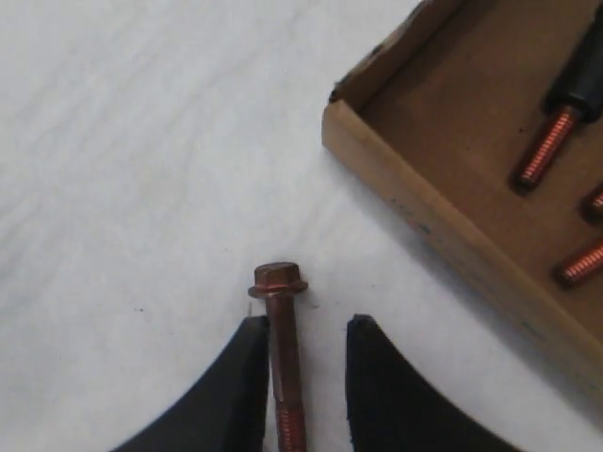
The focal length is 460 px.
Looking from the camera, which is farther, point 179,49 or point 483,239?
point 179,49

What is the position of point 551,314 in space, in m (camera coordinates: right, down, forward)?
(0.064, 0.029, 0.121)

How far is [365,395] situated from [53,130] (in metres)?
0.156

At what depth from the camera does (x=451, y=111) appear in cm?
17.3

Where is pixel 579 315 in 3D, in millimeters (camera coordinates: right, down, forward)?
(98, 40, 165)

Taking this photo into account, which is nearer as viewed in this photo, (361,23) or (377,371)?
(377,371)

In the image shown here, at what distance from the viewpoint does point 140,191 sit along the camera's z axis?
0.570ft

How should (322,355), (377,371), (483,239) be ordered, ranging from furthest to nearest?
(322,355)
(483,239)
(377,371)

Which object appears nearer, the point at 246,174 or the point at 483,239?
the point at 483,239

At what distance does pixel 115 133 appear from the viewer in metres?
0.176

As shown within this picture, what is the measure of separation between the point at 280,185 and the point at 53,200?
86mm

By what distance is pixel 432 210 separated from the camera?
0.123 meters

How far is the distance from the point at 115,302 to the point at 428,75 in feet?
0.474

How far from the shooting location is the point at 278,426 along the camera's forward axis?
0.159 meters

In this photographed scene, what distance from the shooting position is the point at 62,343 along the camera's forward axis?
0.558ft

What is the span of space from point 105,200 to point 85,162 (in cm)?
1.6

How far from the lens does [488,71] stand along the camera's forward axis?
17.4 cm

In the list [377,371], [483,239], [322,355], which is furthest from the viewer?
[322,355]

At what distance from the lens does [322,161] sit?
173mm

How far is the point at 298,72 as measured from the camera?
17.6 centimetres

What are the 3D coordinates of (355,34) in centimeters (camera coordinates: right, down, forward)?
(1.9, -6.5, 17.6)

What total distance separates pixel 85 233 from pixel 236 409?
126mm

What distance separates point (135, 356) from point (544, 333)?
13.8 centimetres
